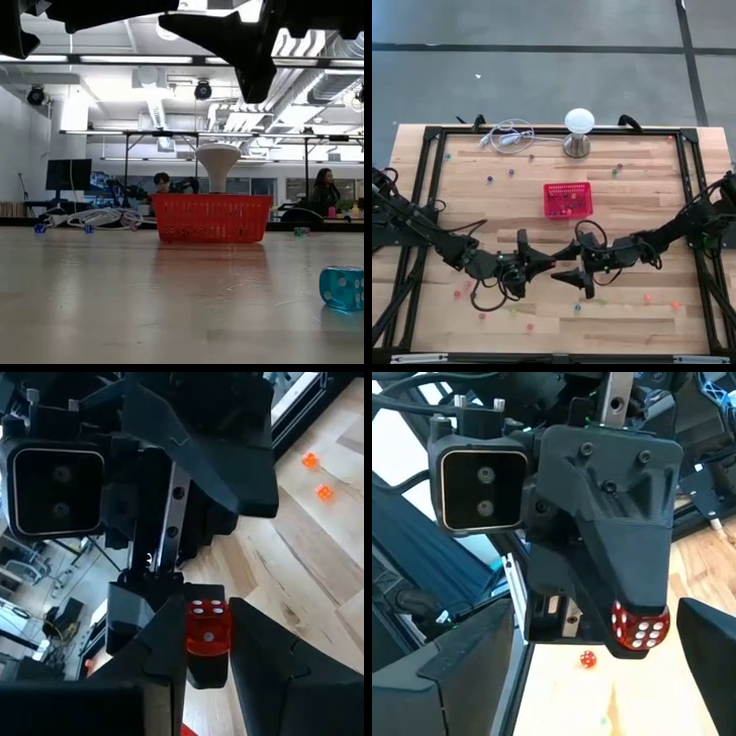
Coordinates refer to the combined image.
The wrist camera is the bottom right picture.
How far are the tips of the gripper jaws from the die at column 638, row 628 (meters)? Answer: 0.015 m
